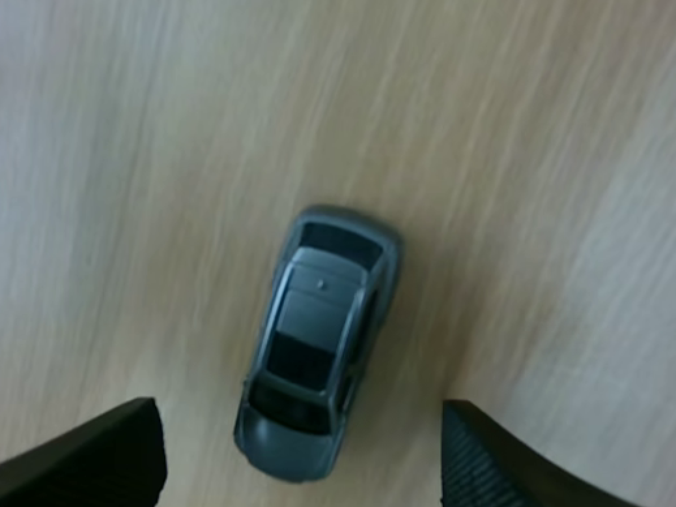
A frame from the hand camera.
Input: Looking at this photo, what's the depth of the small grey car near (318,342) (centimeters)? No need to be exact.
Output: 11 cm
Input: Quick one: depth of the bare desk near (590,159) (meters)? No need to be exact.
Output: 0.11 m
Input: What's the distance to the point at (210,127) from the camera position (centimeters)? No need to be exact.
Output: 12 cm
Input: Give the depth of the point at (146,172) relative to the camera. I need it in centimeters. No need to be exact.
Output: 13 cm
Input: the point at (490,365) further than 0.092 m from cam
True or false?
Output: true
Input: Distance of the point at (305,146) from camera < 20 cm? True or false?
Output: true
